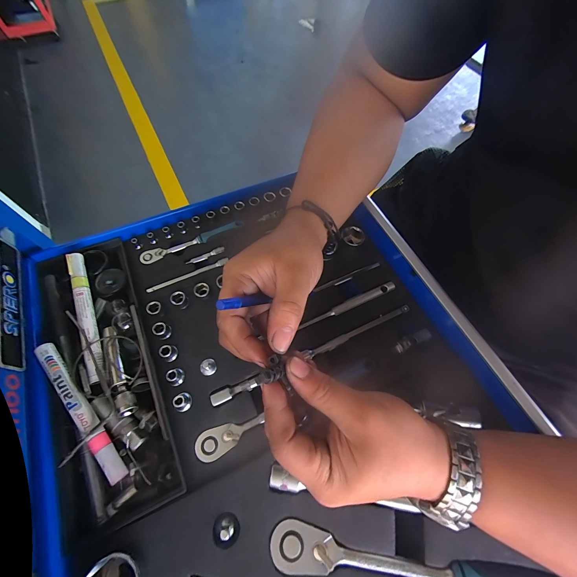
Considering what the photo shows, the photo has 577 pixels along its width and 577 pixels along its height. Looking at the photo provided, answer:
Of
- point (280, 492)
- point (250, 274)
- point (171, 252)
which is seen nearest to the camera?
point (250, 274)

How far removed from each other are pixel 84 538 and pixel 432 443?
0.269m

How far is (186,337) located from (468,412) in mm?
295

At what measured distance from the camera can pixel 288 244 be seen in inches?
8.61

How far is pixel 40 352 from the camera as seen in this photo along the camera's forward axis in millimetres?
251

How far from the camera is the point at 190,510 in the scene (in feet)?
0.730

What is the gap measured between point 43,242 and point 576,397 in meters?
0.627

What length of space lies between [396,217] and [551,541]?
1.213 feet

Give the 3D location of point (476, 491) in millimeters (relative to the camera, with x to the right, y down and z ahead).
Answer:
(115, 125, 166)

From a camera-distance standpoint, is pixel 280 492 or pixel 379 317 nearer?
pixel 280 492

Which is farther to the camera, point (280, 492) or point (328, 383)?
point (280, 492)

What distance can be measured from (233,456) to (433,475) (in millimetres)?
161

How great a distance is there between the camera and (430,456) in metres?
0.170

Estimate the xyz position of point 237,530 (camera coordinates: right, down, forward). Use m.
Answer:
(-0.041, 0.195, 0.218)

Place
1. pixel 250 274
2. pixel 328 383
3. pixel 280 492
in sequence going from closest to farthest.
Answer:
pixel 328 383
pixel 250 274
pixel 280 492

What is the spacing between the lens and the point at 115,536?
210mm

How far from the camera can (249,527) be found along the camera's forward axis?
21.8cm

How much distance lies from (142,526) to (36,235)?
0.326 m

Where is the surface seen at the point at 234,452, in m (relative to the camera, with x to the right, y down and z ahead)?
(-0.049, 0.147, 0.243)

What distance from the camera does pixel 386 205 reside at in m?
0.443

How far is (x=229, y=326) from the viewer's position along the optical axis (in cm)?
19.2

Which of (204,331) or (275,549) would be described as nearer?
(275,549)

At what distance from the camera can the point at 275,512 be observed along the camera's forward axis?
0.734 feet
